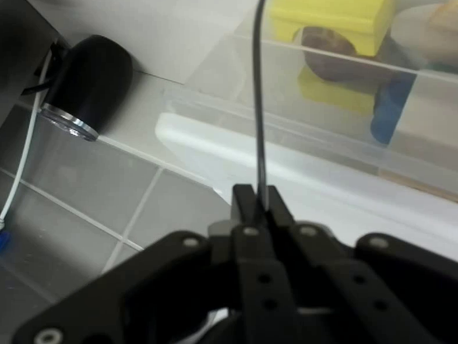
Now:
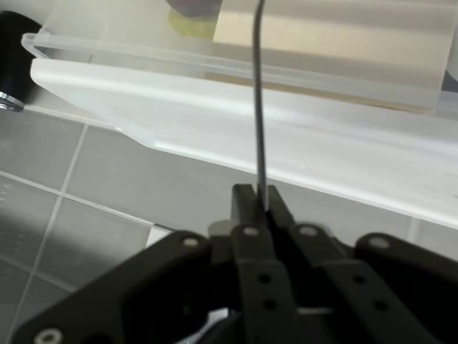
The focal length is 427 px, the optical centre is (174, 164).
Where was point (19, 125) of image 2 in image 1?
[85, 153]
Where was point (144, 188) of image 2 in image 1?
hidden
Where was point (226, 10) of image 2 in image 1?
[417, 95]
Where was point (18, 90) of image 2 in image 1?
[94, 119]
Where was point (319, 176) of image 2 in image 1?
out of view
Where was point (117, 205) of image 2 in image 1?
hidden
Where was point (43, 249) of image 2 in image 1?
hidden
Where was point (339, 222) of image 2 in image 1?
hidden
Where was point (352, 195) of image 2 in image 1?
out of view
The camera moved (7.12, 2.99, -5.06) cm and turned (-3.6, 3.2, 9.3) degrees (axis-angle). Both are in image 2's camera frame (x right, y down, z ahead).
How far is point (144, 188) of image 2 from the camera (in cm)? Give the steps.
Match in image 1: hidden, so can't triangulate
Estimated depth: about 52.0 cm
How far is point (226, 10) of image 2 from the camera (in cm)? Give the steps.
Match in image 1: (417, 95)
Lens distortion: small
Corrected for the turn = (417, 95) rotated by (3.6, -3.2, -9.3) degrees = (374, 34)
Shift in x = 374 - 226 = 148 px
Pixels from centre = 374 - 174 = 200 px
Depth = (focal length * move right - pixels from centre * move ahead) / shift = (427 * 7.12 - 200 * (-5.06)) / 148 = (3040.24 - (-1012)) / 148 = 4052.24 / 148 = 27.4 cm
